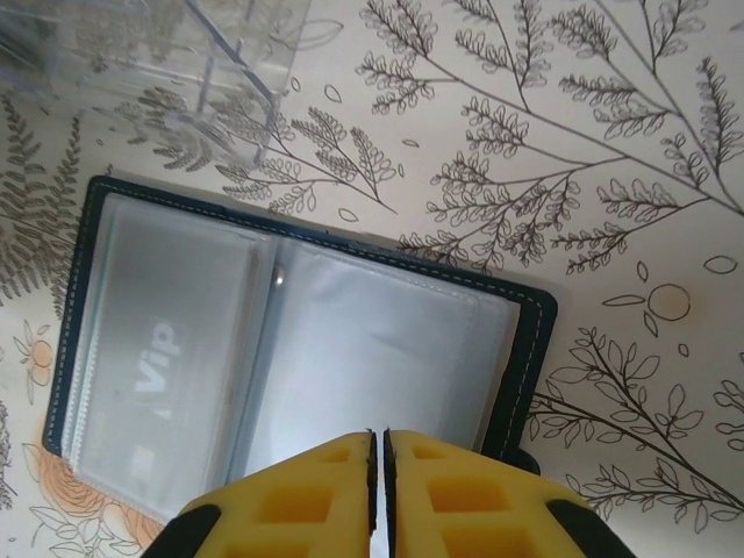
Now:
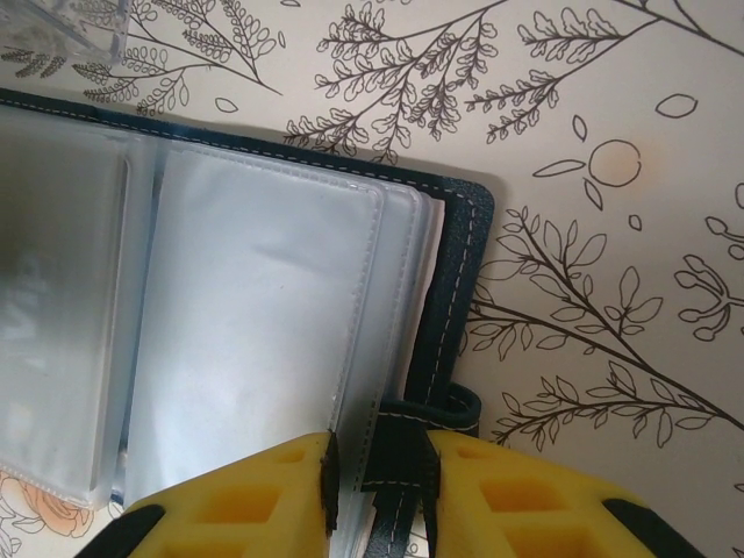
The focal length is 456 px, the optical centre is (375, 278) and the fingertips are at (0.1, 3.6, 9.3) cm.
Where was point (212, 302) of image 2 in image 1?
[329, 376]
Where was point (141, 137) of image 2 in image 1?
[277, 237]
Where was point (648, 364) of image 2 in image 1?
[689, 463]
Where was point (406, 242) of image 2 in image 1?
[494, 342]
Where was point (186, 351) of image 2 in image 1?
[302, 414]
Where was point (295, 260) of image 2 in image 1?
[402, 348]
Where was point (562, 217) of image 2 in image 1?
[624, 339]
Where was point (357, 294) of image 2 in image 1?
[451, 380]
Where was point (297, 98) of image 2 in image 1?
[409, 218]
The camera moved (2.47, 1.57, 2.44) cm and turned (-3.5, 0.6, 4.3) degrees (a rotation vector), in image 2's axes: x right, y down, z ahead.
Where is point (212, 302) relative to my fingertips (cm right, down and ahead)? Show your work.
Same point in image 1: (329, 376)
Lens distortion: small
Without the rotation = (329, 376) rotated by (3.5, -0.6, -4.3) degrees = (331, 351)
Disparity in x = 331 - 212 = 119 px
Pixels from centre = 331 - 375 = -44 px
Depth = (focal length · move right - pixels from centre · move ahead) / disparity = (456 · 2.47 - (-44) · 2.44) / 119 = (1126.32 - (-107.36)) / 119 = 1233.68 / 119 = 10.4 cm
Right of the camera = (x - centre x) · depth / focal length = (212 - 375) · 10.4 / 456 = -3.7 cm
Down from the camera = (y - centre y) · depth / focal length = (302 - 278) · 10.4 / 456 = 0.5 cm
From the fingertips = (right, down, depth) - fingertips = (-3.7, 0.5, 10.4) - (0.1, 3.6, 9.3) = (-3.8, -3.1, 1.1) cm
Between the fingers? no
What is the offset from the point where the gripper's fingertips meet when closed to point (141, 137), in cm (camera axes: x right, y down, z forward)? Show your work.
Same point in image 1: (277, 237)
Lens distortion: small
Without the rotation = (277, 237) rotated by (3.5, -0.6, -4.3) degrees = (267, 216)
Disparity in x = 267 - 141 = 126 px
Pixels from centre = 267 - 375 = -108 px
Depth = (focal length · move right - pixels from centre · move ahead) / disparity = (456 · 2.47 - (-108) · 2.44) / 126 = (1126.32 - (-263.52)) / 126 = 1389.84 / 126 = 11.0 cm
Right of the camera = (x - centre x) · depth / focal length = (141 - 375) · 11.0 / 456 = -5.6 cm
Down from the camera = (y - centre y) · depth / focal length = (137 - 278) · 11.0 / 456 = -3.4 cm
From the fingertips = (right, down, depth) - fingertips = (-5.6, -3.4, 11.0) - (0.1, 3.6, 9.3) = (-5.7, -7.0, 1.7) cm
Between the fingers? no
